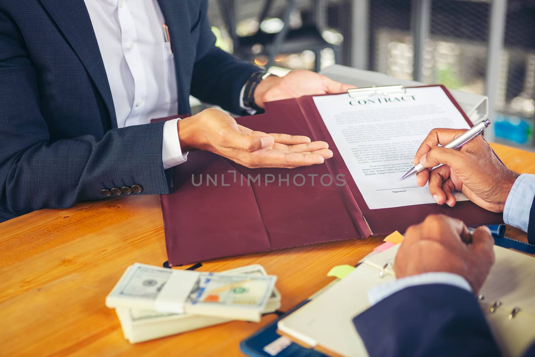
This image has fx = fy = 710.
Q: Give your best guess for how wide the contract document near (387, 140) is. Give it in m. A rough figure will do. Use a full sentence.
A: To fit around the contract document near (387, 140), the fingers should spread 0.17m.
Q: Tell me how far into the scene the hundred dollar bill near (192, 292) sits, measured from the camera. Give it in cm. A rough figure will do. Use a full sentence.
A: The hundred dollar bill near (192, 292) sits 71cm from the camera.
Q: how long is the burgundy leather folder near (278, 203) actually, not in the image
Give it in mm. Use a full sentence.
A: The actual length of the burgundy leather folder near (278, 203) is close to 413mm.
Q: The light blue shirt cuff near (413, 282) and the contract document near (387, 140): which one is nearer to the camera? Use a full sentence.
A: Between the light blue shirt cuff near (413, 282) and the contract document near (387, 140), the one that comes first in depth is the light blue shirt cuff.
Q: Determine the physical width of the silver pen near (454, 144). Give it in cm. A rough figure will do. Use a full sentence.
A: For the silver pen near (454, 144), the width is 1cm.
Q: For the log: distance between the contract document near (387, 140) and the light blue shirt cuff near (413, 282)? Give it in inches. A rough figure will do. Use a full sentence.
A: The direct distance between the contract document near (387, 140) and the light blue shirt cuff near (413, 282) works out to 12in.
